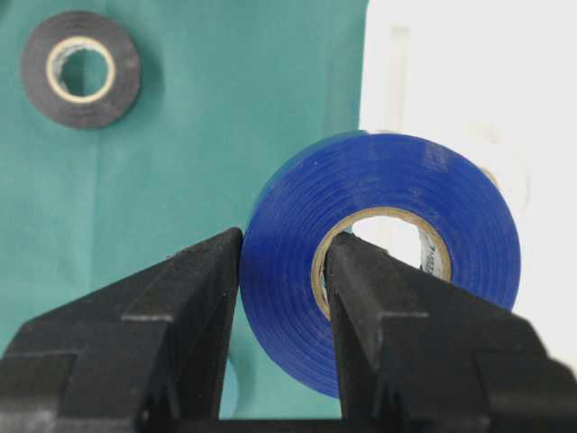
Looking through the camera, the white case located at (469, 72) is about 378 millimeters away.
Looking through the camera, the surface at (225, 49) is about 349 millimeters away.
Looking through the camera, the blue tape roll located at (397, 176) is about 137 millimeters away.
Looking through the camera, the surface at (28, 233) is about 345 millimeters away.
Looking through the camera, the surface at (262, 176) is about 364 millimeters away.
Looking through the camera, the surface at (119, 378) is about 79 millimeters away.
